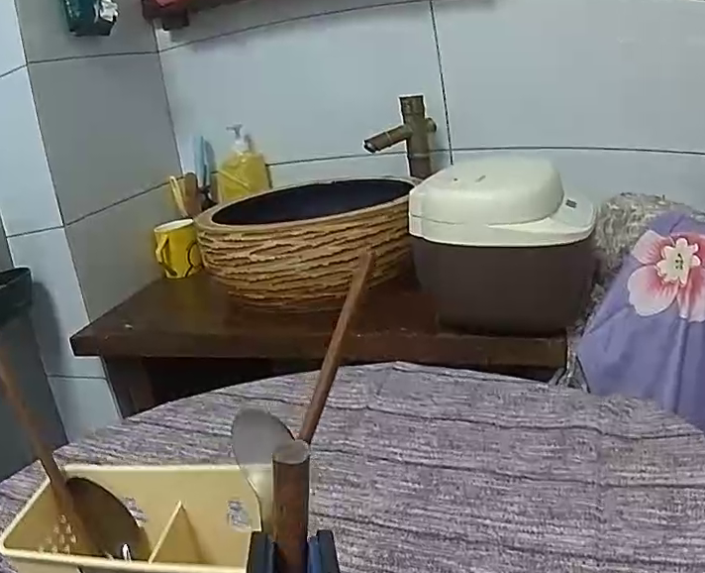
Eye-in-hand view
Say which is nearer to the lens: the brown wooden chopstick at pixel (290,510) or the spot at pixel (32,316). The brown wooden chopstick at pixel (290,510)
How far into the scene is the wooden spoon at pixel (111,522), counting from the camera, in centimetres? About 28.8 cm
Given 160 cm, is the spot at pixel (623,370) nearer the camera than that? Yep
